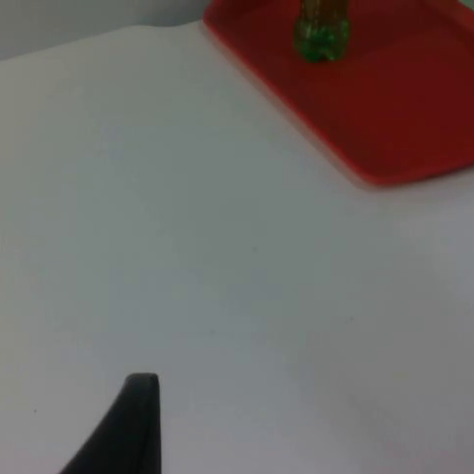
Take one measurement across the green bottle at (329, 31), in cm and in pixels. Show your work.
Physical span ≈ 5.5 cm
Edges: (295, 31), (349, 31)
Span in the image = 349 − 295 = 54 px
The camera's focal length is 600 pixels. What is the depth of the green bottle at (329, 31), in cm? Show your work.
Depth = focal length × physical span ÷ span in the image = 600 × 5.5 ÷ 54 = 61.1 cm
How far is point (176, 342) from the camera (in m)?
0.45
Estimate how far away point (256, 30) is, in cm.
70.8
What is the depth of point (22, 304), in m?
0.48
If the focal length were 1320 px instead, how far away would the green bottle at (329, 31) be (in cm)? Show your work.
Depth = focal length × physical span ÷ span in the image = 1320 × 5.5 ÷ 54 = 134.4 cm
